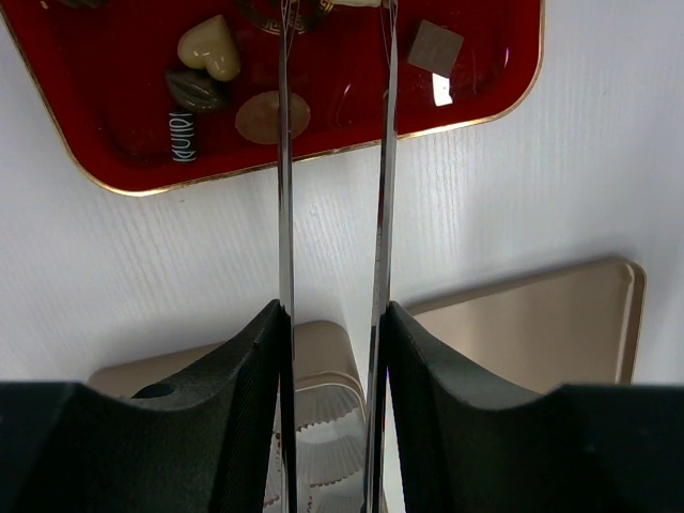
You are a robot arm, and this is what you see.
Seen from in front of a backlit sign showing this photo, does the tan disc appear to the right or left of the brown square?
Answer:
Left
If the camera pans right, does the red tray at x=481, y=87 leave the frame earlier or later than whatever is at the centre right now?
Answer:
Later
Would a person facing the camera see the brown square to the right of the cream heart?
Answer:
No
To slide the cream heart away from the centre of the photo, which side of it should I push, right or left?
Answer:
Right
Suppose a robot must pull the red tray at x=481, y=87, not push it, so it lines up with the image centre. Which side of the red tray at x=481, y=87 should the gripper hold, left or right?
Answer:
Left
